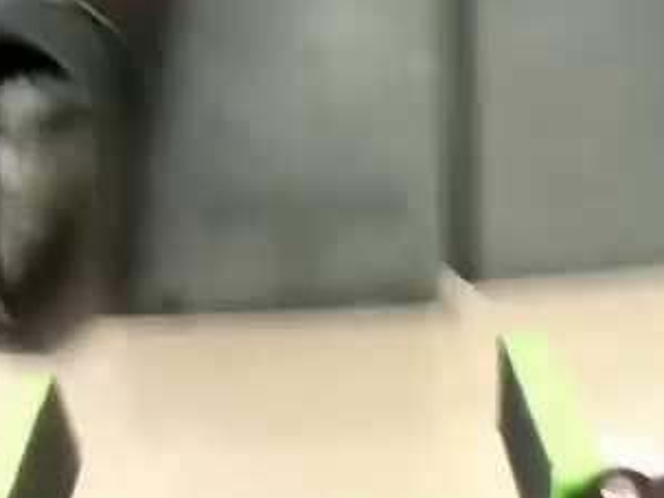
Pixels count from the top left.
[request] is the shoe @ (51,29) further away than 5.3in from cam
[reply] Yes.
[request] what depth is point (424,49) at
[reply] ~12.1in.
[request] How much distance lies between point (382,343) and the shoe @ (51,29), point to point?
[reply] ~9.0in.
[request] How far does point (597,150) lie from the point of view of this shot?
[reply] ~12.4in.
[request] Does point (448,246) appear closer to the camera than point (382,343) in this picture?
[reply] Yes.
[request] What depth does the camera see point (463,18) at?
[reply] ~12.1in.
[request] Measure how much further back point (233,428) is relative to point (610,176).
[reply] ~2.6in.
